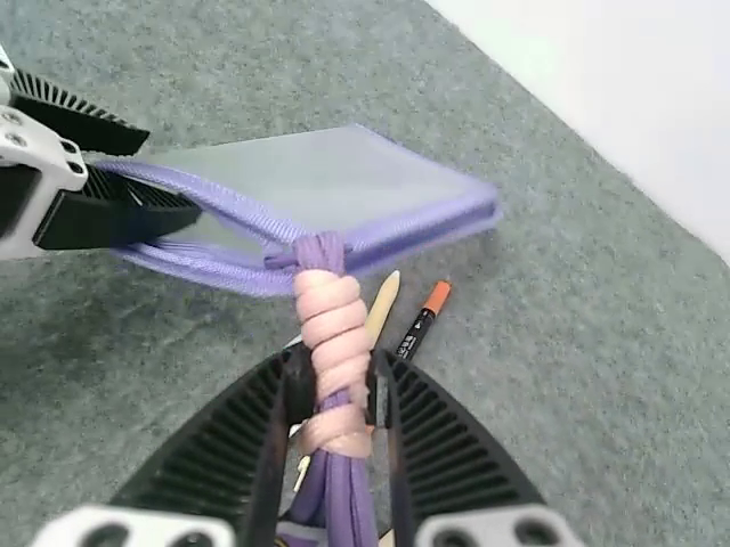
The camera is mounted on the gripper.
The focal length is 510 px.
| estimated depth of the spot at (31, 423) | 233 millimetres. |
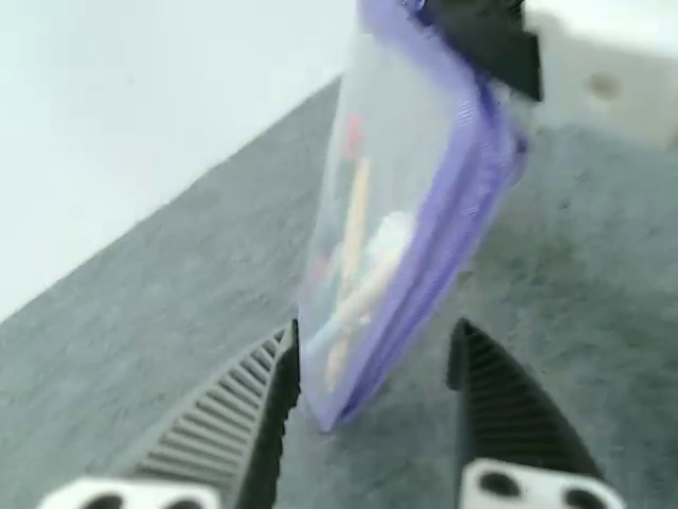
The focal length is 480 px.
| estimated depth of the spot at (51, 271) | 460 millimetres. |
